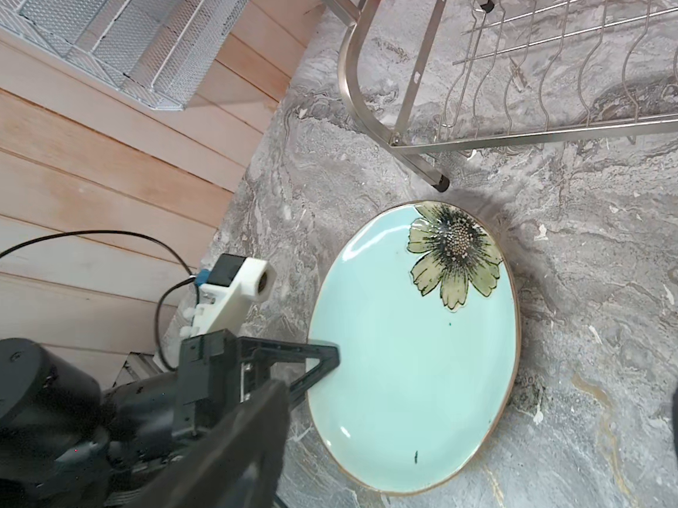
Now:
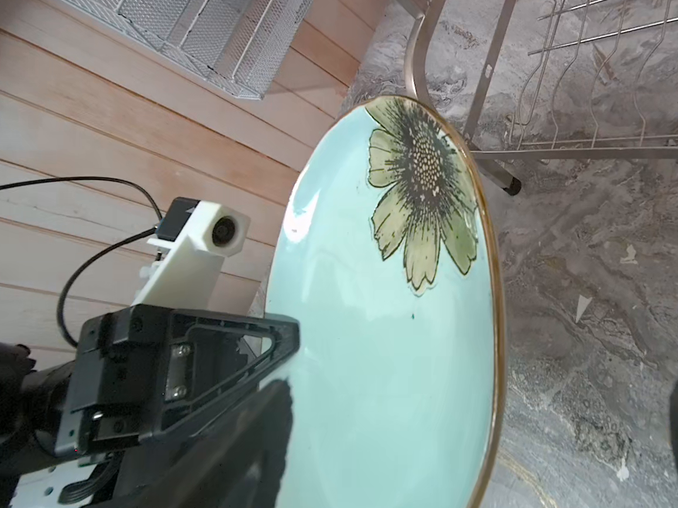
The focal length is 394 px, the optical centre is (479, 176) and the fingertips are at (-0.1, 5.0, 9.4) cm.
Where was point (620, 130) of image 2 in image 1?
[532, 128]
